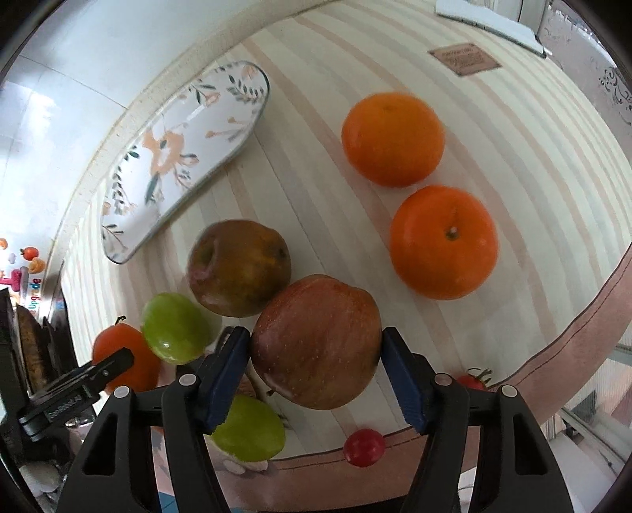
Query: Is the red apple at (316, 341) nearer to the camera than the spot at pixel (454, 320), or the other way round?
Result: The red apple at (316, 341)
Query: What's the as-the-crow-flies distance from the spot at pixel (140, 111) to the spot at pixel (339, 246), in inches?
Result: ~14.8 in
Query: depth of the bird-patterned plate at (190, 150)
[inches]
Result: ~8.4 in
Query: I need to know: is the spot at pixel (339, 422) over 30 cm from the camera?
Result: No
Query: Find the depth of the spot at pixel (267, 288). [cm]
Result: ~13.6 cm
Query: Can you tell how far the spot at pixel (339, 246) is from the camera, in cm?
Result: ~16.5 cm
